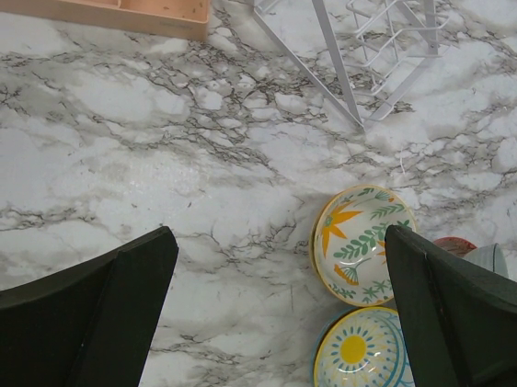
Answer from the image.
Sideways, where's the bowl at pixel (346, 252) compared to the fingertips? No need to be exact.
Answer: right by 6 cm
Tool tip moves 20 cm along its heading. Still short of the bowl at pixel (346, 252) afterwards? Return a boolean.
Answer: false
